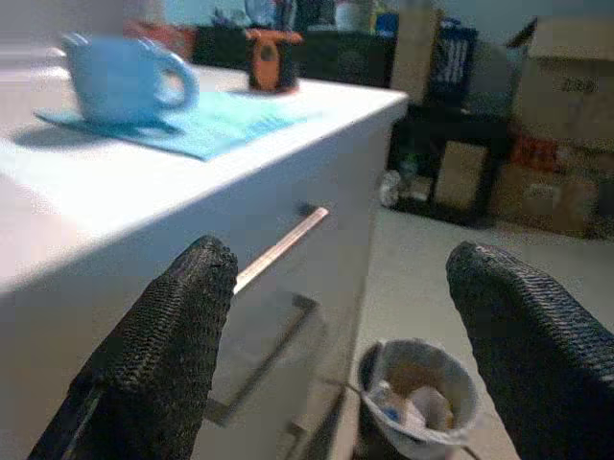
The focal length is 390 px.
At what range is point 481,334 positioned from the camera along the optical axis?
8.6 cm

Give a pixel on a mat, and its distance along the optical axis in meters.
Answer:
[206, 120], 0.406 meters

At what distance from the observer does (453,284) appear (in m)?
0.10

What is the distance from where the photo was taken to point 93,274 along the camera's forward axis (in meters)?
0.19

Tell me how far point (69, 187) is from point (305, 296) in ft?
1.01

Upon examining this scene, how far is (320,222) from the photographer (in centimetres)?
43.1

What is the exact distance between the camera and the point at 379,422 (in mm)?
735

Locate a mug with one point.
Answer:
(120, 77)

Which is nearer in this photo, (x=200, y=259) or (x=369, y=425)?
(x=200, y=259)

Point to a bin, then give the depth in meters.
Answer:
[417,391], 0.854 meters

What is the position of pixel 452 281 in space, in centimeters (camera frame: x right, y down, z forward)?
(3.7, 1.3, 10.0)

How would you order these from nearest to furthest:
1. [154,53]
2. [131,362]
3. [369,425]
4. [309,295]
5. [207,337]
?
[131,362] < [207,337] < [154,53] < [309,295] < [369,425]

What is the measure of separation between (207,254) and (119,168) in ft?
0.77

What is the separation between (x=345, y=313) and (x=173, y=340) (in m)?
0.73

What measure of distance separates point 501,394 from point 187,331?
0.06 metres

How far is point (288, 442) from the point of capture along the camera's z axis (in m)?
0.67

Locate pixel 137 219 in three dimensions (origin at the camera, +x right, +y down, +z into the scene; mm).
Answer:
(-97, -6, 221)

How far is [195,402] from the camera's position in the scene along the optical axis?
7.4 cm

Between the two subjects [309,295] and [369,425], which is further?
[369,425]

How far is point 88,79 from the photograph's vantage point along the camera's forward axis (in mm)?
346
